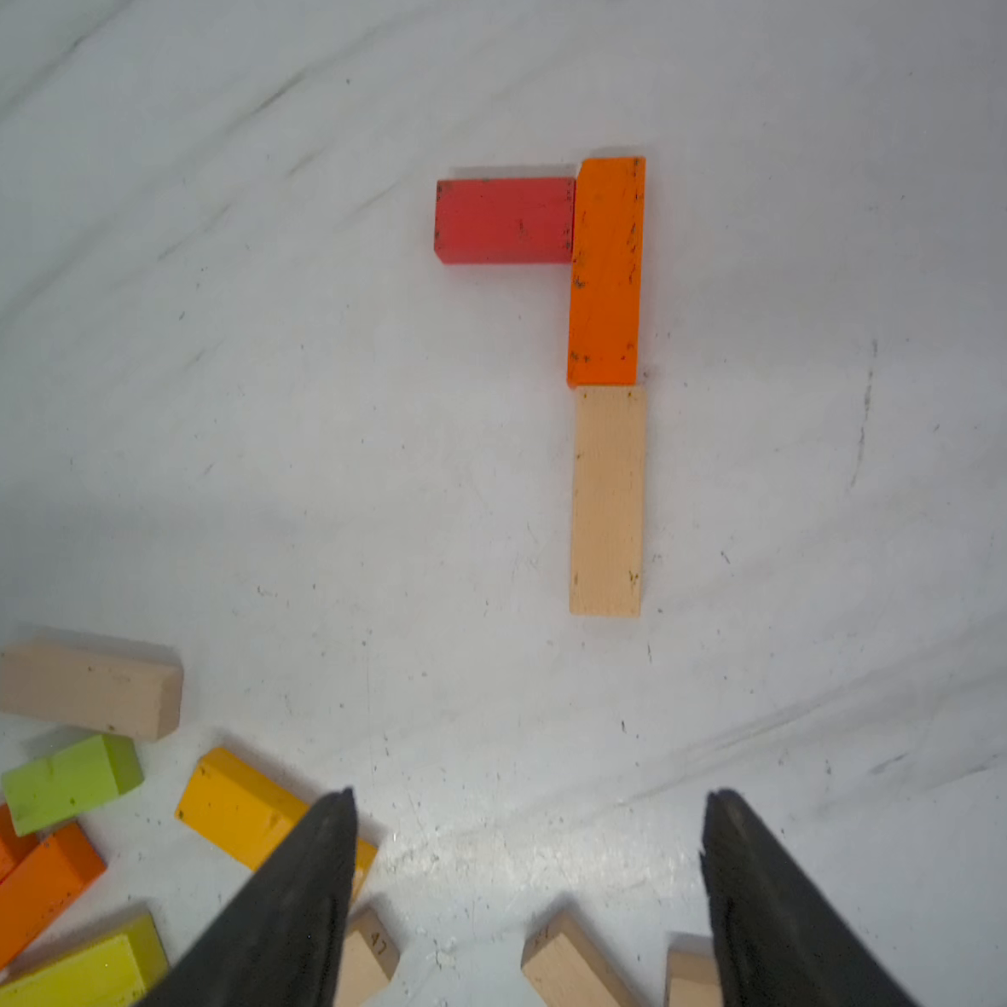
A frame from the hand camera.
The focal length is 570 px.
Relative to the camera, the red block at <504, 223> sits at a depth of 0.247 metres.
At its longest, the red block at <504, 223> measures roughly 0.060 metres.
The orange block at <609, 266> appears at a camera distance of 0.240 metres.
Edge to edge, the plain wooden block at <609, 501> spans 0.030 metres.
